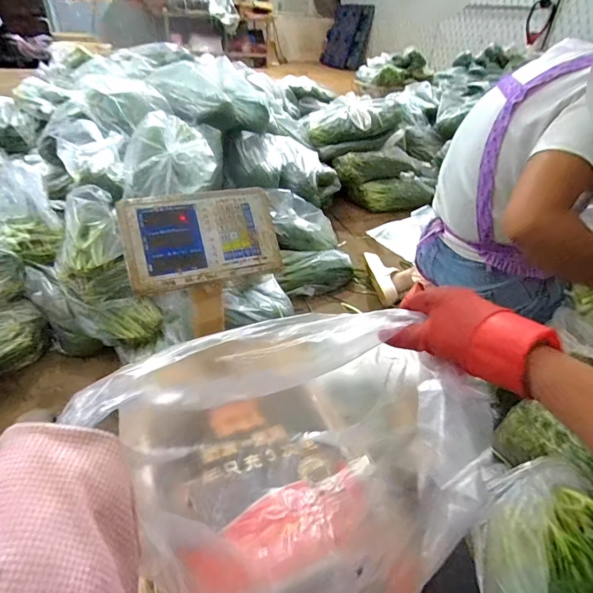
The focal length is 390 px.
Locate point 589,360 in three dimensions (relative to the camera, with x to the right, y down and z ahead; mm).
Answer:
(461, 100, 621)

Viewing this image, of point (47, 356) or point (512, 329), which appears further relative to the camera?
point (47, 356)

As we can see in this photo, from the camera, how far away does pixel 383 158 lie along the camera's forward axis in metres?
1.844

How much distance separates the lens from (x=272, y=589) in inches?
15.76

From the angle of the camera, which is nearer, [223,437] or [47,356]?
[223,437]

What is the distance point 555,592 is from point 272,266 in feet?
1.868

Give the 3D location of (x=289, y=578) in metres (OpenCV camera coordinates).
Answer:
(-0.008, 0.294, 0.411)

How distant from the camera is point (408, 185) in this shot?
1.856 metres

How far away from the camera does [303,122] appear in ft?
6.275

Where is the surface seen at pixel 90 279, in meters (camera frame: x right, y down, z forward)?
(-0.550, -0.045, 1.052)

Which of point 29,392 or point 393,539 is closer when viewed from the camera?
point 393,539

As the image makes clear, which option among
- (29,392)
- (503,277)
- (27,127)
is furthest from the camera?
(27,127)

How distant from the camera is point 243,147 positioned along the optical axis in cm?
143.6

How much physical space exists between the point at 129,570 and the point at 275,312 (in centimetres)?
85.7

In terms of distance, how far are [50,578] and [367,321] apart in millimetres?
298

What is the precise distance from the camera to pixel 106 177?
111.2 cm

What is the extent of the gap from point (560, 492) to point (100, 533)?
0.591 meters

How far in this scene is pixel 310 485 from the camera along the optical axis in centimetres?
53.7

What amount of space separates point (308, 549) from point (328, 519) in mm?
46

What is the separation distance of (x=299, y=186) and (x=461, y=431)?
135.1 cm

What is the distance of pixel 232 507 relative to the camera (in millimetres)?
496

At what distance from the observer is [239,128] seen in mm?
1459

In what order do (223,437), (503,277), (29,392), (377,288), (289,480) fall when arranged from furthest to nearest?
1. (377,288)
2. (29,392)
3. (503,277)
4. (223,437)
5. (289,480)
